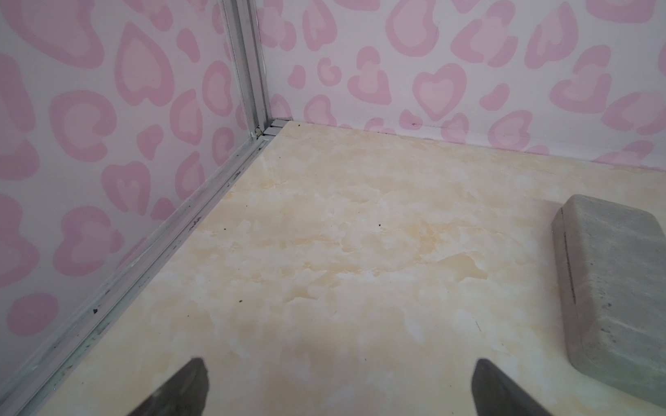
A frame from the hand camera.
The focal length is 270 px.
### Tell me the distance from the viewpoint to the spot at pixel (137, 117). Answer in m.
0.301 m

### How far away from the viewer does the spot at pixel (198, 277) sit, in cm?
24.2 cm

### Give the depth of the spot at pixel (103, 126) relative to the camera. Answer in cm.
27.0 cm

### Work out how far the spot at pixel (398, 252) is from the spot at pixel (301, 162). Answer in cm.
18.1 cm

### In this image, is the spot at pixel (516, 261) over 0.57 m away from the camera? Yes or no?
No

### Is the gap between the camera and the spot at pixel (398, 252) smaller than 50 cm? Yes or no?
Yes

